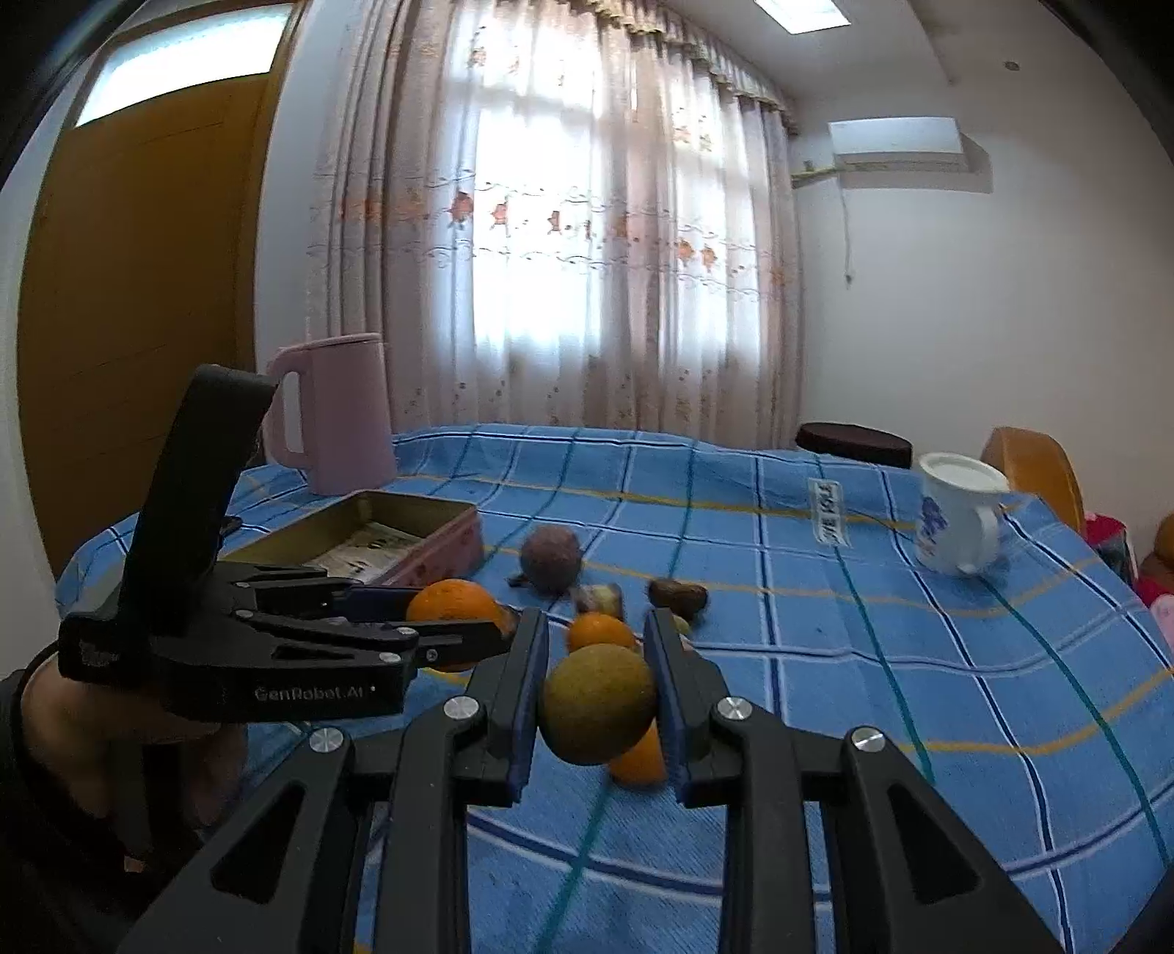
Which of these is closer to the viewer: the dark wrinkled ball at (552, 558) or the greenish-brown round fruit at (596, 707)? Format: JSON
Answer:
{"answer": "greenish-brown round fruit"}
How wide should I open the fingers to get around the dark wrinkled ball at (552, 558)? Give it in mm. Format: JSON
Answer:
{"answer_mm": 44}
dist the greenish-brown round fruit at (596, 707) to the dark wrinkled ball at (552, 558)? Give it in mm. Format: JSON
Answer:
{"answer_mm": 228}
